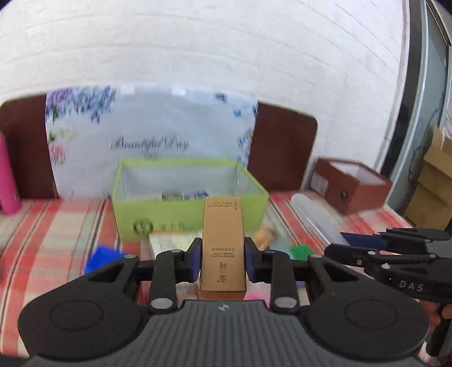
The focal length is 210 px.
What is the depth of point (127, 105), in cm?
36.9
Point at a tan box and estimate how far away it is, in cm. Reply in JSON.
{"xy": [223, 261], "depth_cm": 12.7}
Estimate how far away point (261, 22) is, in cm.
37.4
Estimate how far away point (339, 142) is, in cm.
63.9
